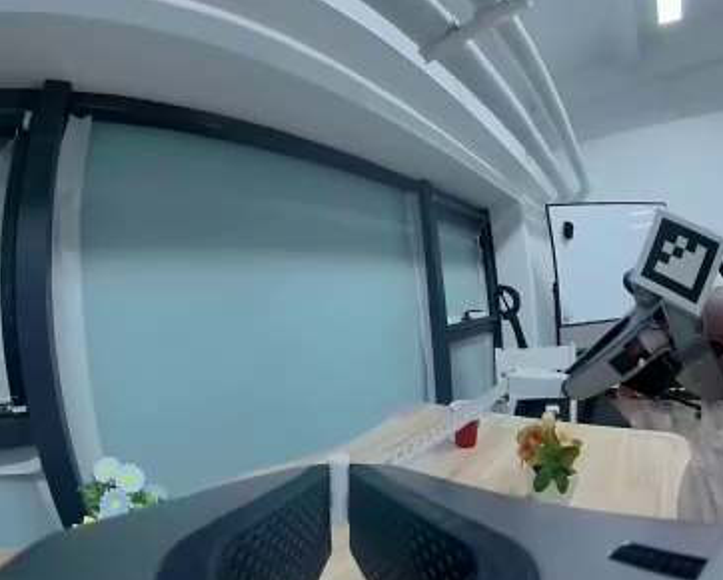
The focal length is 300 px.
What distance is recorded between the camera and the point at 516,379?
0.29m

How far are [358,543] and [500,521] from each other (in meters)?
0.06

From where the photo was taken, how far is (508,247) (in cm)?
223.3

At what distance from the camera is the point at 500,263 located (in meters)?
2.26

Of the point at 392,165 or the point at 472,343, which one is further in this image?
the point at 472,343

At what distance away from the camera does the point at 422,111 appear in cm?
129.1

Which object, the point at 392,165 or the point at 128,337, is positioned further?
the point at 392,165

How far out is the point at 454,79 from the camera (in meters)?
1.20

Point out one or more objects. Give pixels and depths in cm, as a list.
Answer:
- tape (338, 489): 9.7 cm

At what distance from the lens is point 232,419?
0.86 metres

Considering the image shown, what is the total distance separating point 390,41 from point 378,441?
1289mm

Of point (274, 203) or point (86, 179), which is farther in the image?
point (274, 203)

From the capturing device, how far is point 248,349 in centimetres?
93.8

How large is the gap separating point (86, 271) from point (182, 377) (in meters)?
0.41

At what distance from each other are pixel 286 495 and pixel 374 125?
1.23 m

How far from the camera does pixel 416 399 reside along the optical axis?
1.54 metres

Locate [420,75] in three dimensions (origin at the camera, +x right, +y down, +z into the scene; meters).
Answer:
(0.248, -0.882, 1.101)

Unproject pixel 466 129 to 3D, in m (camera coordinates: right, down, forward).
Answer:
(0.568, -0.873, 1.505)
